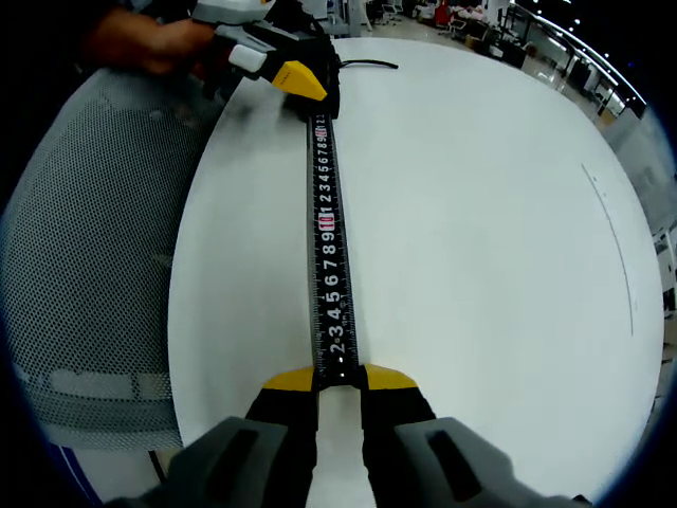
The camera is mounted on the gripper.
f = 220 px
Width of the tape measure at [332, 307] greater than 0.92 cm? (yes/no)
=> Yes
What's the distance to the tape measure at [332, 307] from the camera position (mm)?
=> Roughly 122 mm.
